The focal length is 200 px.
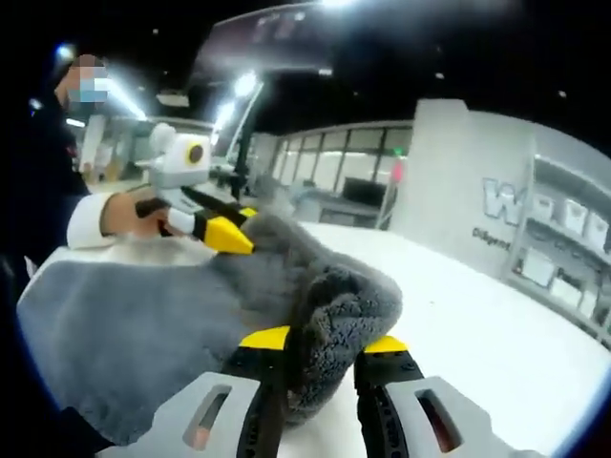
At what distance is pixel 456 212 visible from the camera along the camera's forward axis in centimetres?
204.0

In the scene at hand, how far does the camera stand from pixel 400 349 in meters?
0.08

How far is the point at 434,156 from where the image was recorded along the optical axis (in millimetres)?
2161

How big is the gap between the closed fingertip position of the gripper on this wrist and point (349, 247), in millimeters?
375

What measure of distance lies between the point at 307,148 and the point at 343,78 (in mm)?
2933

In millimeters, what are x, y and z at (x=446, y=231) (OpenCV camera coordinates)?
(1583, -73, 2151)

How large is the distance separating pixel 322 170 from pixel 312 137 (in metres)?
1.12

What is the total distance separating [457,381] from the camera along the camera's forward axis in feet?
0.40

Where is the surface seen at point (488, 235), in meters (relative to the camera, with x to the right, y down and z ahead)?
(1.967, -0.024, 1.734)

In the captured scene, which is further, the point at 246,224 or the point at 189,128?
the point at 189,128

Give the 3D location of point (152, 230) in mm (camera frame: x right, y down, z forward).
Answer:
(-231, -10, 211)

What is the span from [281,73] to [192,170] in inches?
16.90

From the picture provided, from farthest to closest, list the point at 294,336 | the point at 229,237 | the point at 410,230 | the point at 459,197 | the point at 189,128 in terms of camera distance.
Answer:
1. the point at 189,128
2. the point at 410,230
3. the point at 459,197
4. the point at 229,237
5. the point at 294,336

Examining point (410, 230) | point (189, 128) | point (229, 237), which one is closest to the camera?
point (229, 237)

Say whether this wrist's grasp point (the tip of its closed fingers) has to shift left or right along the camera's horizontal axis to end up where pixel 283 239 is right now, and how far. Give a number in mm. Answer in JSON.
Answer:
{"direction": "left", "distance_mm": 39}

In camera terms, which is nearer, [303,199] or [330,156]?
[303,199]

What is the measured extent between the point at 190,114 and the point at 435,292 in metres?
5.36

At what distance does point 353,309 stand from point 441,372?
150 mm

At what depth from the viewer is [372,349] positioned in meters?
0.08

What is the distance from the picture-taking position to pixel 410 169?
239.2 cm

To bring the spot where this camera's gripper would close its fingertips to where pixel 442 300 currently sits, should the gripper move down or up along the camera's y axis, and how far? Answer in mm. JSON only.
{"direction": "down", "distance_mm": 59}

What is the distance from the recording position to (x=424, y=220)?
2.33 meters

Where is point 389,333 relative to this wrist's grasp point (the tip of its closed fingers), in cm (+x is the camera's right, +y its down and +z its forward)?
(6.7, 5.0, 6.6)

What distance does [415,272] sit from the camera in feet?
1.42

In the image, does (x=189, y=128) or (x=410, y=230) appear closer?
(x=410, y=230)

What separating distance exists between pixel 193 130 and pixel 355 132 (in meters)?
3.79

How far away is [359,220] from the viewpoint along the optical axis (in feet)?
8.47
